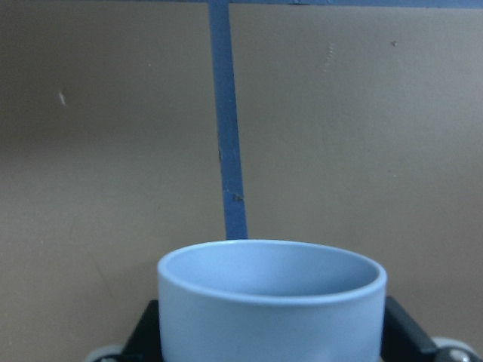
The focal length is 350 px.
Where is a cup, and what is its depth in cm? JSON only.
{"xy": [268, 317], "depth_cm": 9.7}
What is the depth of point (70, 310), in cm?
15.4
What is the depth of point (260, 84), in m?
0.173
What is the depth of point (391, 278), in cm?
17.6
